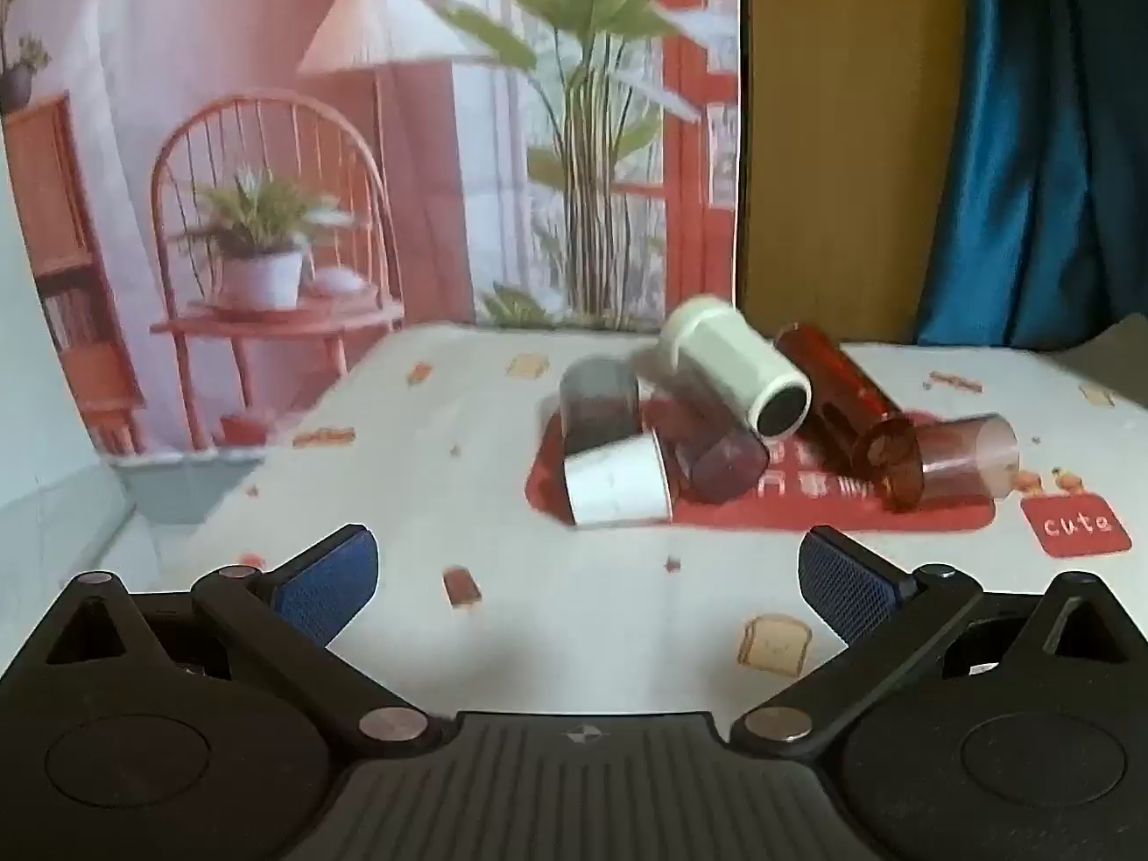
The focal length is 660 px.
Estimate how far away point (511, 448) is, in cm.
54.1
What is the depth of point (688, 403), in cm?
54.5
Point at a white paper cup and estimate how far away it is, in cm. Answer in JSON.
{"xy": [618, 484], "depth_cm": 42.9}
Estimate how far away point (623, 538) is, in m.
0.441
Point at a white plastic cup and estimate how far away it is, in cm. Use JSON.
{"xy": [710, 338], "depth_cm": 55.6}
